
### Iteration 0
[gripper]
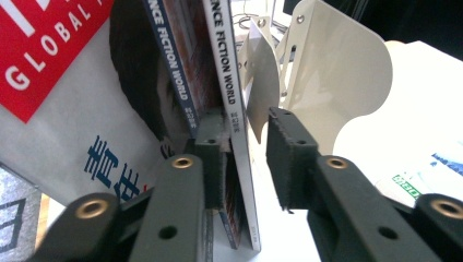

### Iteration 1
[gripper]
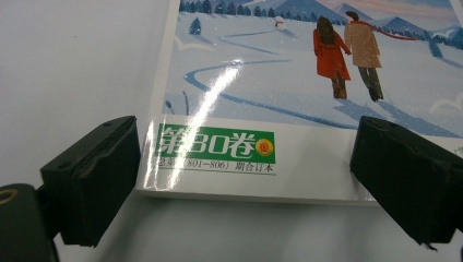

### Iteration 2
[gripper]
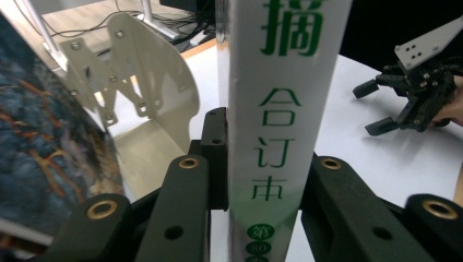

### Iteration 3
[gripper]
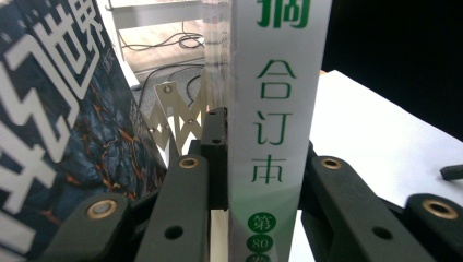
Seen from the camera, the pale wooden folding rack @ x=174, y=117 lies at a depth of 28 centimeters.
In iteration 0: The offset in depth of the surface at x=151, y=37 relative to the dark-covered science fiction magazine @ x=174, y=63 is 5 centimeters.
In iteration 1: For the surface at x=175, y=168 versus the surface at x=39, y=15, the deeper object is the surface at x=39, y=15.
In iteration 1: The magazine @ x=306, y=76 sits 11 centimeters from the camera.
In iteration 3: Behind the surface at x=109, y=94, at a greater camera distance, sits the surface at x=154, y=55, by 177 centimeters.
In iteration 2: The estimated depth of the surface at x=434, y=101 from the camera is 33 centimeters.
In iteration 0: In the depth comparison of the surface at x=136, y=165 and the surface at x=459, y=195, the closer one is the surface at x=136, y=165.
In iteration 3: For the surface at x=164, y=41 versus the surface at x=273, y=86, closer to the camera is the surface at x=273, y=86.
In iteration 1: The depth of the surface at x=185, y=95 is 10 centimeters.
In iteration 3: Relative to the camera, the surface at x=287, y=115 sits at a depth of 6 centimeters.
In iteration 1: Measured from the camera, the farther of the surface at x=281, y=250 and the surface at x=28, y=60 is the surface at x=28, y=60.
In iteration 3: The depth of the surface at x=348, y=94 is 54 centimeters.
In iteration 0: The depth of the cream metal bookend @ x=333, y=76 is 26 centimeters.
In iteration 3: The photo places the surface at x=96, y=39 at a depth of 17 centimeters.
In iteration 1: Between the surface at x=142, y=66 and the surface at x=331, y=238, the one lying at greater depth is the surface at x=142, y=66.
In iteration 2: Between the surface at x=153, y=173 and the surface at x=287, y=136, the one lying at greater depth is the surface at x=153, y=173.
